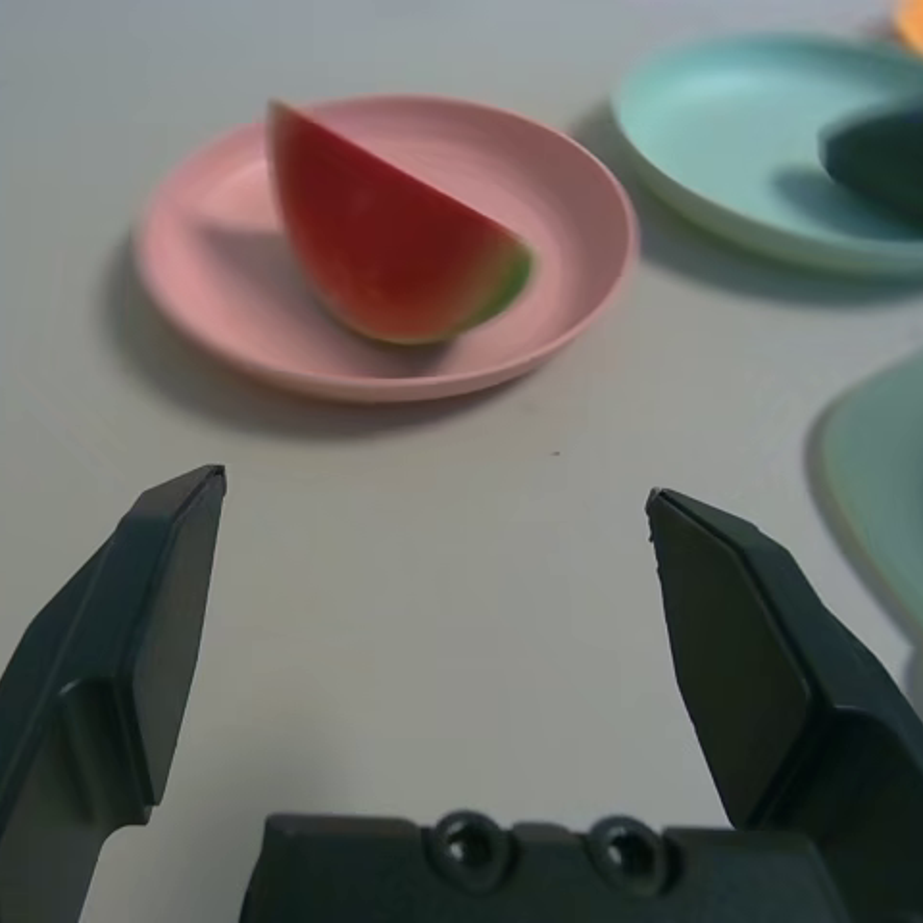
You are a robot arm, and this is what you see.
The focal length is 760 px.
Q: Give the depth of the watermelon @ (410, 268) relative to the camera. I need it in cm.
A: around 24.5 centimeters
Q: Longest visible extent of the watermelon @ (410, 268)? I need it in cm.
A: around 8.9 centimeters
